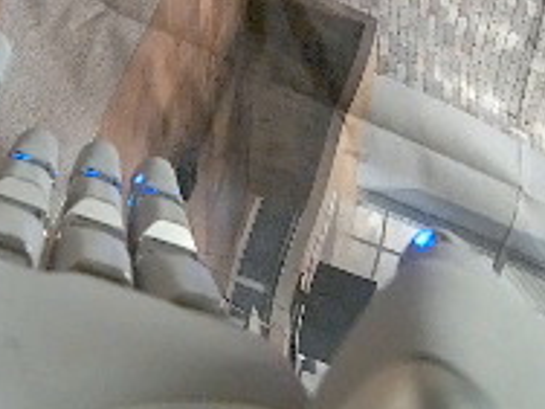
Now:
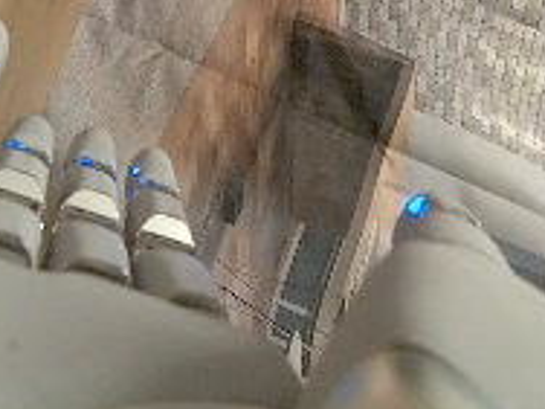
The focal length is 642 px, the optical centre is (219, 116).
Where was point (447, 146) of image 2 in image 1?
[408, 111]
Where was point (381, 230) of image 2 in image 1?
[341, 202]
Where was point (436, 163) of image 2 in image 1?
[396, 129]
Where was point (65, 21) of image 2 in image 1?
out of view
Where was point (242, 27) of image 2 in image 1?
out of view
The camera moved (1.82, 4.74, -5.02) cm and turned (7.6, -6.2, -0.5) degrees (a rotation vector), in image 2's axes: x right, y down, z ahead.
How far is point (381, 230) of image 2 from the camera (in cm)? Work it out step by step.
In image 1: (341, 202)
Lens distortion: small, but non-square pixels can throw off triangulation
Depth by eye ≈ 59.0 cm
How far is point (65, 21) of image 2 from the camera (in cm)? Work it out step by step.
In image 1: out of view, so can't triangulate
Depth by eye ≈ 54.4 cm
